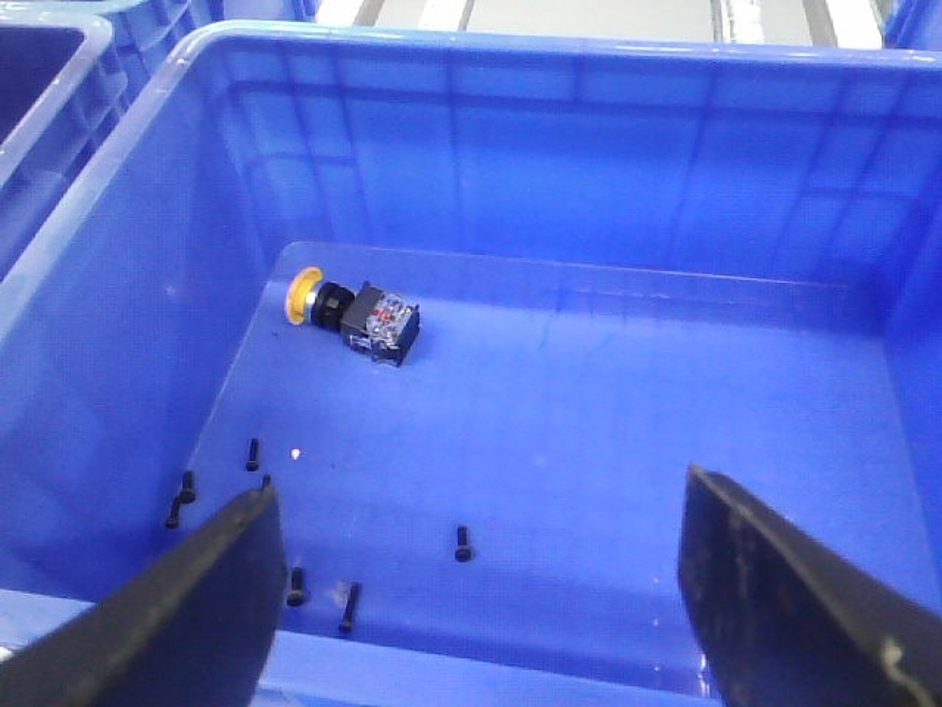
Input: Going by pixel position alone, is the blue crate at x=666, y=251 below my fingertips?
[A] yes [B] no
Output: [B] no
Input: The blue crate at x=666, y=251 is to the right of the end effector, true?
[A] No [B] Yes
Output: [B] Yes
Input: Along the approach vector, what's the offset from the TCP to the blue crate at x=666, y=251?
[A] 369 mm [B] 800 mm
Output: [A] 369 mm
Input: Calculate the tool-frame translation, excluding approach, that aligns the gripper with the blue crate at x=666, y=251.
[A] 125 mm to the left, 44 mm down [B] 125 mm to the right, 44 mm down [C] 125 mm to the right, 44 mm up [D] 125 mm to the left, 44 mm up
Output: [B] 125 mm to the right, 44 mm down
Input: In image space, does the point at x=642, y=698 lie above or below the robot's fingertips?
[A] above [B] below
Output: [B] below
